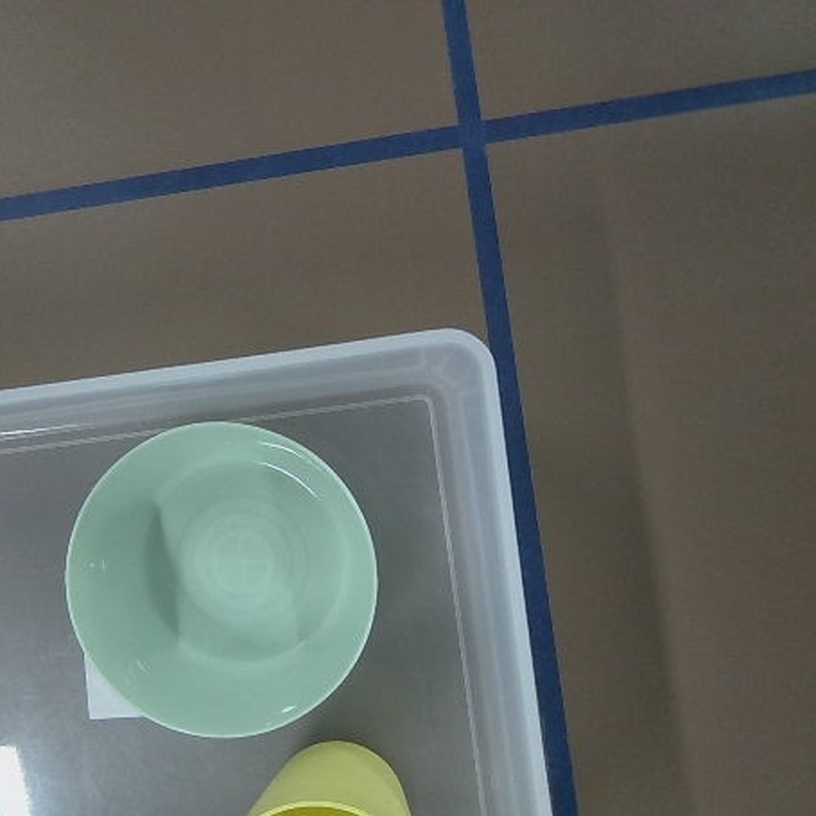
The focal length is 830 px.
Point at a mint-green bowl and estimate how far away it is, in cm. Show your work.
Pixel: (221, 576)
Endpoints: (221, 422), (221, 737)
Apparent size = 737 - 422 = 315 px
True size ~ 12.4 cm
Depth = focal length * true size / apparent size = 830 * 12.4 / 315 = 32.7 cm
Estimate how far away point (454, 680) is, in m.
0.355
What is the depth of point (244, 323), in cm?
36.1
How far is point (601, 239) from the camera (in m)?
0.351
